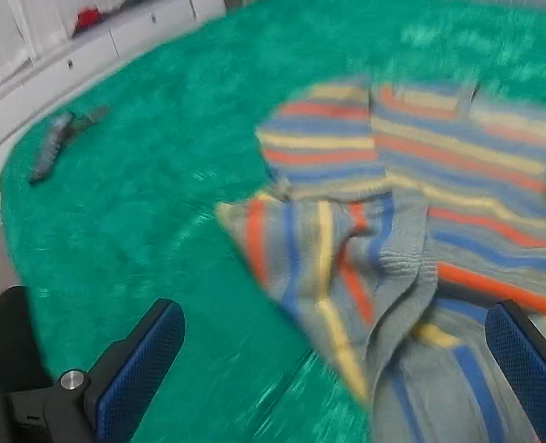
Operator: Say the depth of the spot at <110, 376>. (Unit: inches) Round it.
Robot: That's 3 inches.
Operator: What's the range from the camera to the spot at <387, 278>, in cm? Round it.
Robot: 21 centimetres, roughly.
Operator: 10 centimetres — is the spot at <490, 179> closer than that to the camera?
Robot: nope
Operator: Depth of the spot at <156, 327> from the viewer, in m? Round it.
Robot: About 0.10 metres from the camera.
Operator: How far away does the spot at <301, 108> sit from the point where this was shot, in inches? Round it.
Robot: It's about 15 inches away.
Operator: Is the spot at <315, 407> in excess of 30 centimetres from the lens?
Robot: nope
